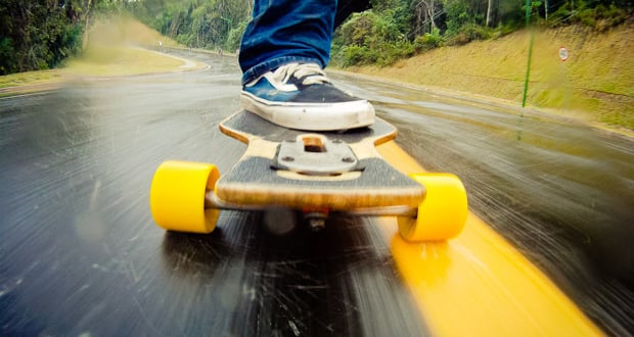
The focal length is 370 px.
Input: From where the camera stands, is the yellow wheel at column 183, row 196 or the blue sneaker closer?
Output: the yellow wheel
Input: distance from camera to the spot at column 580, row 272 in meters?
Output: ~0.383 m
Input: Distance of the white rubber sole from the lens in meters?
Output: ~0.516 m
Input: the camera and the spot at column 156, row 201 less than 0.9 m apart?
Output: yes
